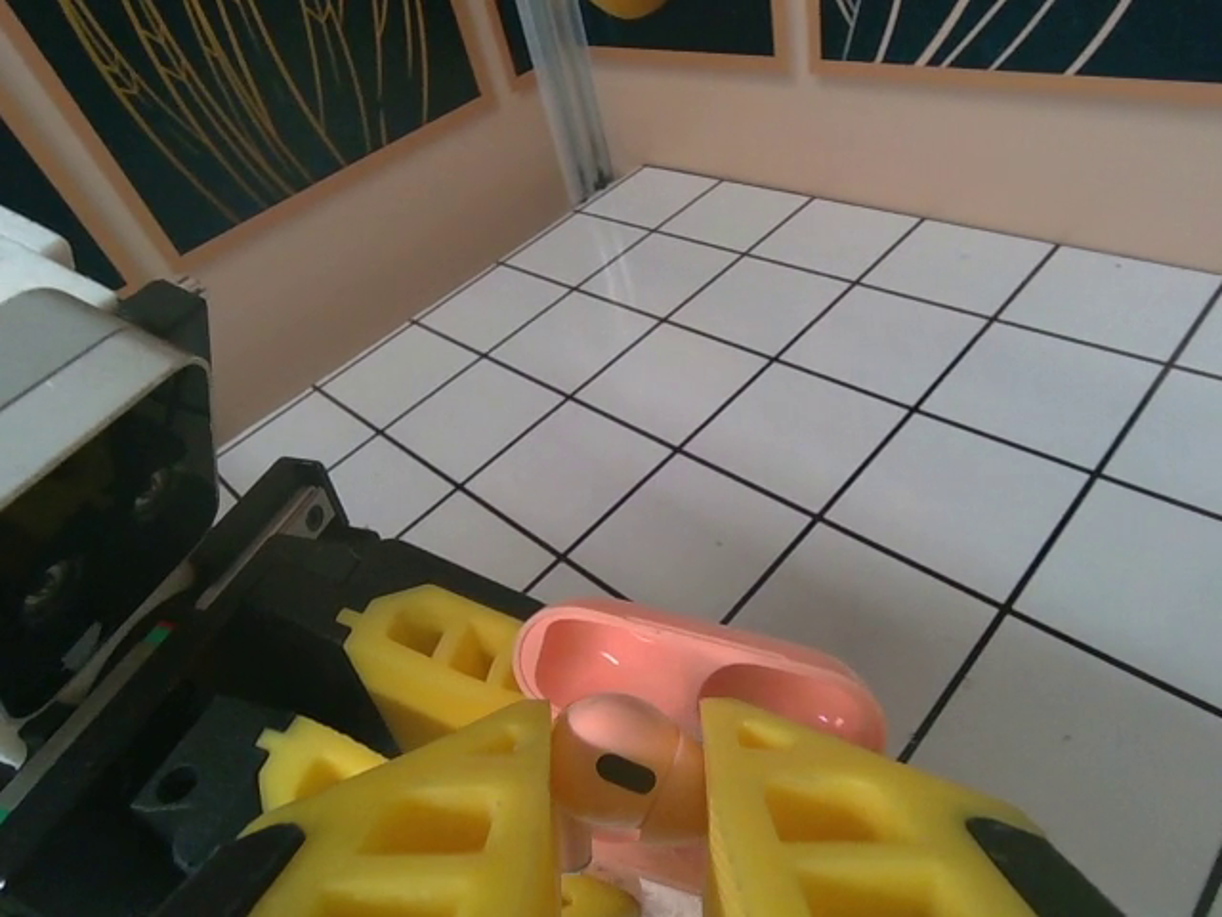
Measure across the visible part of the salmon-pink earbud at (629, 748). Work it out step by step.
Real span ≈ 1.4 cm
Edges: (629, 696), (629, 830)
Span in the image = 830 − 696 = 134 px
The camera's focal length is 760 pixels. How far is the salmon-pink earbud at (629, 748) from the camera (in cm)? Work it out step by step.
Depth = focal length × real span / span in the image = 760 × 1.4 / 134 = 7.9 cm
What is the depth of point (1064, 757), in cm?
29.3
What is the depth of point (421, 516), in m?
0.473
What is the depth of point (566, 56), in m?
0.725
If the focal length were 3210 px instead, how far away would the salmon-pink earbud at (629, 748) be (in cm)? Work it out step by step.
Depth = focal length × real span / span in the image = 3210 × 1.4 / 134 = 33.5 cm
